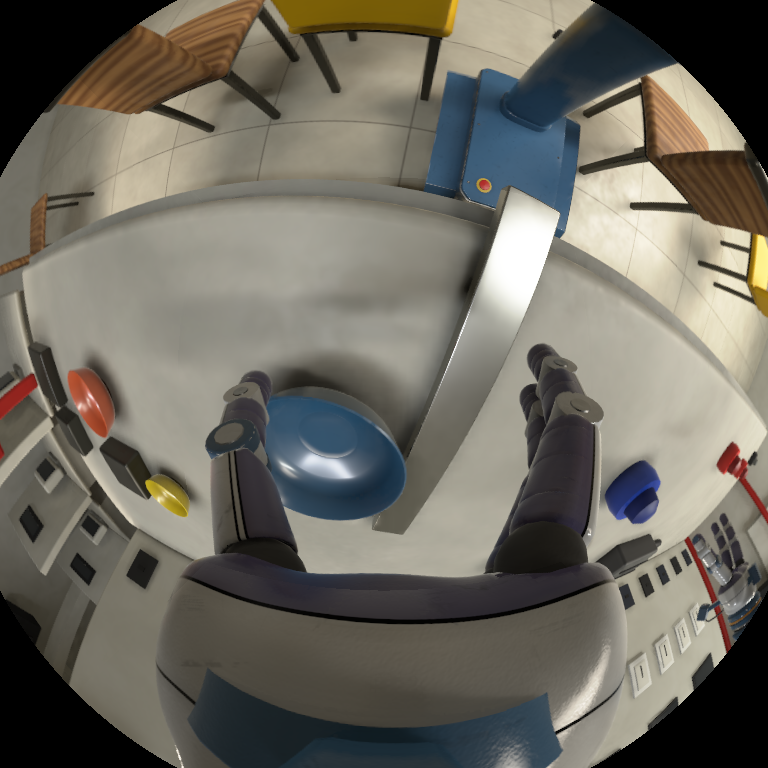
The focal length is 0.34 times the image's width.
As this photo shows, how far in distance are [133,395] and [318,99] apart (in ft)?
4.053

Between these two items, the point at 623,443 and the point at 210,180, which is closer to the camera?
the point at 623,443

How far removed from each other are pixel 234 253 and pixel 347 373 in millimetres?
158

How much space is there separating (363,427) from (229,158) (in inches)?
52.04

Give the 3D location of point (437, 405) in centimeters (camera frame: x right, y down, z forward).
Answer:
(4.9, 2.0, 23.6)

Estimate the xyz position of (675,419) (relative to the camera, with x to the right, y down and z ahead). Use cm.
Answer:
(51.4, 6.3, 25.3)

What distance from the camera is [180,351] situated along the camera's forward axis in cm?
24.2

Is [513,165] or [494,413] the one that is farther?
[513,165]

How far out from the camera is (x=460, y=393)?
22.9 centimetres

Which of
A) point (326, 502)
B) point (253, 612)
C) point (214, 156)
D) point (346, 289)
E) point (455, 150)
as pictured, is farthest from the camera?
point (214, 156)

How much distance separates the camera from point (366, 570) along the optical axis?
1.596 ft

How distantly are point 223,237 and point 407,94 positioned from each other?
1122mm

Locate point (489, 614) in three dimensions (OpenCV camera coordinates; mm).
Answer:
(13, 29, 22)

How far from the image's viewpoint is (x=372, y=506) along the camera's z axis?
26.5 cm

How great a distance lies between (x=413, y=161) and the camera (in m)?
0.750

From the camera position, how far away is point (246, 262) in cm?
19.5

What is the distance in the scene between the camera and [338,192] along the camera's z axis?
0.193 m

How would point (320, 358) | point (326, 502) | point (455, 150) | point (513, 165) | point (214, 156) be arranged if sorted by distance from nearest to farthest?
point (320, 358) → point (326, 502) → point (513, 165) → point (455, 150) → point (214, 156)

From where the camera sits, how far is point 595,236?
79.5cm

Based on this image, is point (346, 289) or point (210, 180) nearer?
point (346, 289)

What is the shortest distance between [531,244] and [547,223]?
25 millimetres

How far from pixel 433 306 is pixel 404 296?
0.026 m

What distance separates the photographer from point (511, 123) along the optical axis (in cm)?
45.1
